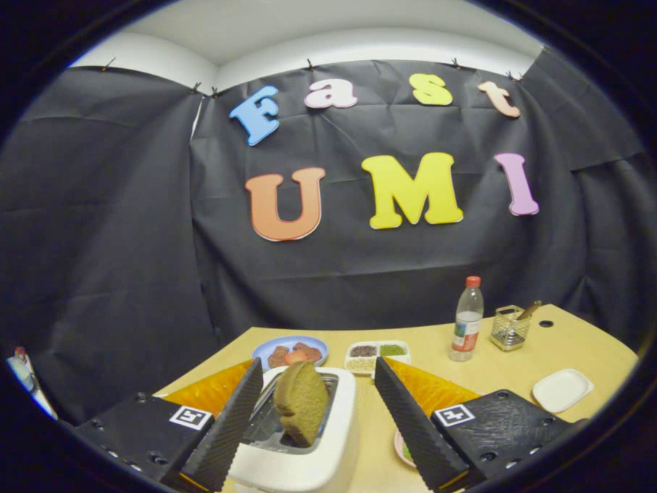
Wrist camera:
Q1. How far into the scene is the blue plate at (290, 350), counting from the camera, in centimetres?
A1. 58.7 centimetres

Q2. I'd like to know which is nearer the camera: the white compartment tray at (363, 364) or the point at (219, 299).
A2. The white compartment tray at (363, 364)

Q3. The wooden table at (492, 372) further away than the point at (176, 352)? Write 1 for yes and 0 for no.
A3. 0

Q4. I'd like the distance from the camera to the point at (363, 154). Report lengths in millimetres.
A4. 852 millimetres

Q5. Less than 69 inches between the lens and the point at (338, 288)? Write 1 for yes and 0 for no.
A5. 1

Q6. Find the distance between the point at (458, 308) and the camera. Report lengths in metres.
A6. 0.449 metres

